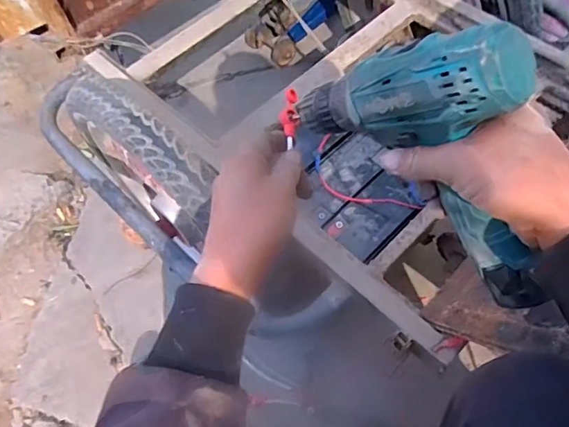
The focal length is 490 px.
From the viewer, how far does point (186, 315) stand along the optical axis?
1.027ft

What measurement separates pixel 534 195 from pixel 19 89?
132.4 cm

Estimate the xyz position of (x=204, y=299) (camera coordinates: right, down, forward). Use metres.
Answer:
(-0.052, 0.056, 0.318)

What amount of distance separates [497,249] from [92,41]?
0.739 meters

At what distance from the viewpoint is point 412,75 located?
290 millimetres

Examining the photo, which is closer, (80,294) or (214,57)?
(80,294)

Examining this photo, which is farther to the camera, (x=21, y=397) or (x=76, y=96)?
(x=21, y=397)

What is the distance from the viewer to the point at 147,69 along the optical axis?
0.806 m

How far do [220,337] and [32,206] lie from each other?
893 millimetres

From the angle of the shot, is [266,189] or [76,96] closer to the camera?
[266,189]

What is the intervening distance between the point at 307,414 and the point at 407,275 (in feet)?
0.962

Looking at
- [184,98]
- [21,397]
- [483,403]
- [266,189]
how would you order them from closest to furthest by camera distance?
[266,189] → [483,403] → [21,397] → [184,98]

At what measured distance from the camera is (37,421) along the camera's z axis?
848 millimetres

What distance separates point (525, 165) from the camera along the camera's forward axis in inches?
10.30

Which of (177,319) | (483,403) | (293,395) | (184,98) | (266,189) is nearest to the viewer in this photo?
(177,319)

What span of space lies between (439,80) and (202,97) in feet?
3.036

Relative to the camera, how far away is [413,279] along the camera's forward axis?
0.863 metres

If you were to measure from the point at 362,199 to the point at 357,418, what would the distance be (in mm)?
300

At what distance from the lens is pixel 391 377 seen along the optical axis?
65.0cm

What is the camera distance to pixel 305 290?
1.895 ft

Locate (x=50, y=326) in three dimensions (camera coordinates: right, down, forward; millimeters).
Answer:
(-426, 205, 908)

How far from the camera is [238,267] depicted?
33.3 centimetres

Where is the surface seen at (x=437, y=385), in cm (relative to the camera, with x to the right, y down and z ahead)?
(19.6, 21.9, 61.6)
